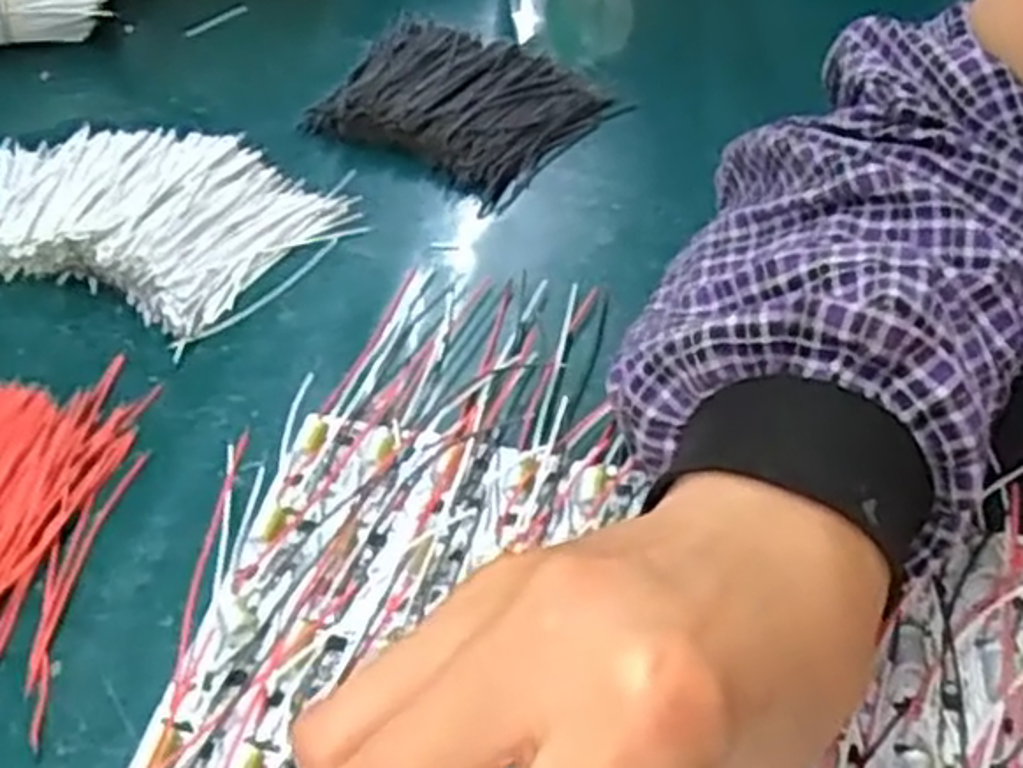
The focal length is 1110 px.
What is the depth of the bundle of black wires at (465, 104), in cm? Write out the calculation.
Opposite edges: (304, 127), (625, 110)
Actual span ≈ 14.6 cm
Span in the image = √((625 − 304)² + (127 − 110)²) = 321 px
Distance = focal length × actual span ÷ span in the image = 1110 × 14.6 ÷ 321 = 50.5 cm
